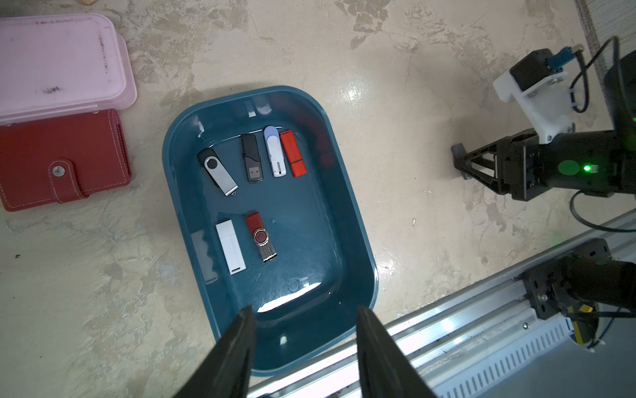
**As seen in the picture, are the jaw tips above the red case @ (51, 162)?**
no

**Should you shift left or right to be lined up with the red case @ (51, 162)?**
left

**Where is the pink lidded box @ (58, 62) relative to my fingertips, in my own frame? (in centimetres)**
24.3 to the left, 9.7 up and 18.4 forward

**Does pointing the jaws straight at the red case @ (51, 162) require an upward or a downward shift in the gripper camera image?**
up

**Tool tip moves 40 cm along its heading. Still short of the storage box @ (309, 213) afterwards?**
no

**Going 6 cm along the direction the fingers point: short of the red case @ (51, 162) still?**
yes

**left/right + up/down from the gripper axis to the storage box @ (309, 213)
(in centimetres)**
0.1 to the right and 6.1 down

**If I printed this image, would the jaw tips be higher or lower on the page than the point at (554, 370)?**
higher

